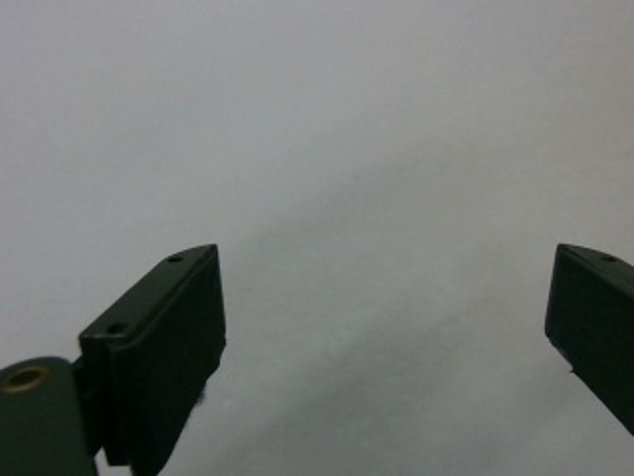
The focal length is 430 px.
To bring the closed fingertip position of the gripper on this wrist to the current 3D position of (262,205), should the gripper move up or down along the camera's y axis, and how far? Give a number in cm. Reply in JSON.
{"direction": "up", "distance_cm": 2.0}

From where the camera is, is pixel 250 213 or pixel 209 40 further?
pixel 209 40

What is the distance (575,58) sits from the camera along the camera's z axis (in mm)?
183

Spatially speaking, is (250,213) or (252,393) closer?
(252,393)

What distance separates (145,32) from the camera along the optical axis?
9.40 inches

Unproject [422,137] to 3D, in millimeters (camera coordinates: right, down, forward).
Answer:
(44, -41, 175)

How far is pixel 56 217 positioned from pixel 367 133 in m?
0.13

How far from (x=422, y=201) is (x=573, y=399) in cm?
8.1

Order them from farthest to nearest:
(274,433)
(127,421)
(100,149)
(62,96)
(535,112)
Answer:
(62,96) → (100,149) → (535,112) → (274,433) → (127,421)

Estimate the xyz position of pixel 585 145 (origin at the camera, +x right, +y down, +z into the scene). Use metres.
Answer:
(0.105, -0.036, 0.160)

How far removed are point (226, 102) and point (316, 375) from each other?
5.21 inches

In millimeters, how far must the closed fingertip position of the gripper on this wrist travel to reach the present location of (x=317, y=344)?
43

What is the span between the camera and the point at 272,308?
5.89 inches

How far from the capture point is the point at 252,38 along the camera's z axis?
0.731ft

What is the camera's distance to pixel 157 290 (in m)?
0.08

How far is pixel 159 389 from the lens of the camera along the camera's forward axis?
0.07m

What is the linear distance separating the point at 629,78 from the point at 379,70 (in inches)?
4.26

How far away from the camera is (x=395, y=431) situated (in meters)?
0.12

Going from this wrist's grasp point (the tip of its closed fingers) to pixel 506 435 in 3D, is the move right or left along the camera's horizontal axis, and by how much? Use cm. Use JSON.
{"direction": "right", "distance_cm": 3.5}

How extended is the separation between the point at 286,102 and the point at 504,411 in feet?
0.50

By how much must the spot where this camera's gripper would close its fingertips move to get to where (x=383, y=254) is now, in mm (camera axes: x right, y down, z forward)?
(5, -2, 40)

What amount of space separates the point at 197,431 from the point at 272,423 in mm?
23

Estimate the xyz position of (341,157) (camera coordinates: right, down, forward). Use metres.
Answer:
(0.010, -0.033, 0.176)

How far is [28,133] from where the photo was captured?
0.21 meters

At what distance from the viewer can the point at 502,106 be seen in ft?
0.58

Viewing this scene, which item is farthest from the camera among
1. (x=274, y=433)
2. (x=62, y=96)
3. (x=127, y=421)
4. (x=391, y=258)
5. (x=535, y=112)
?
(x=62, y=96)
